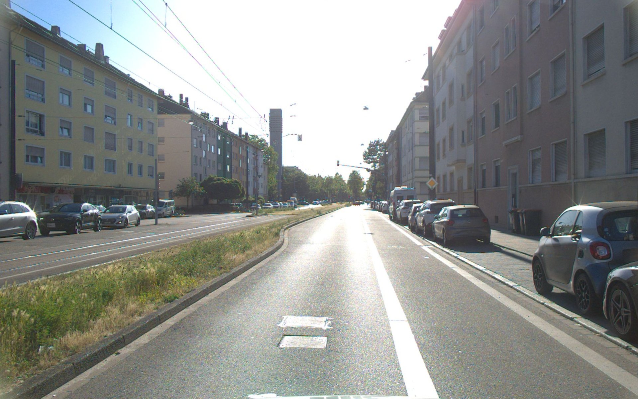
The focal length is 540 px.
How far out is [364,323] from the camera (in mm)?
7092

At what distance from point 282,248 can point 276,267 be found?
4.67 m

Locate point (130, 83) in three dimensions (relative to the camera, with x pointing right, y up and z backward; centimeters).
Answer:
(-2327, 1289, -6452)

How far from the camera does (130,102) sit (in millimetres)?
65014

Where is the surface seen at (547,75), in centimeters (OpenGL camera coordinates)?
(904, 465, -2170)

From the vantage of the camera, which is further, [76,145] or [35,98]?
[76,145]

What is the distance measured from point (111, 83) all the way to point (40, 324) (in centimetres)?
5991

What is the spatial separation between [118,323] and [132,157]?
63039 millimetres

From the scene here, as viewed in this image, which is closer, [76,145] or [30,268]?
[30,268]

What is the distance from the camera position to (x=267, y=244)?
658 inches

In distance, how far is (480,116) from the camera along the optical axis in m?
33.9

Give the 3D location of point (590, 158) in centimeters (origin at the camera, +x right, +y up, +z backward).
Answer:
(899, 120, -1812)

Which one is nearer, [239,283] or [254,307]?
[254,307]

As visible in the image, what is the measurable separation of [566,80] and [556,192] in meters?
4.04

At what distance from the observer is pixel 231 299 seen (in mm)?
8311

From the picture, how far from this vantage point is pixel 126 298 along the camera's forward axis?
7272mm

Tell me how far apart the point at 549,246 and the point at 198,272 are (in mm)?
6310

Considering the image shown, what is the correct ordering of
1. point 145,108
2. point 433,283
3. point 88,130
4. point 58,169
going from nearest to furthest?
point 433,283
point 58,169
point 88,130
point 145,108

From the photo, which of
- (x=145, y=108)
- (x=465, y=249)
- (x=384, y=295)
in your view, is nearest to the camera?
(x=384, y=295)

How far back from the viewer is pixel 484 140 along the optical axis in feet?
107

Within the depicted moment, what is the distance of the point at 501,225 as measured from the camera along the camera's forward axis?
28890 mm

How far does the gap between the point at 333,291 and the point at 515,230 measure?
16659 mm

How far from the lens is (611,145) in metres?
16.3
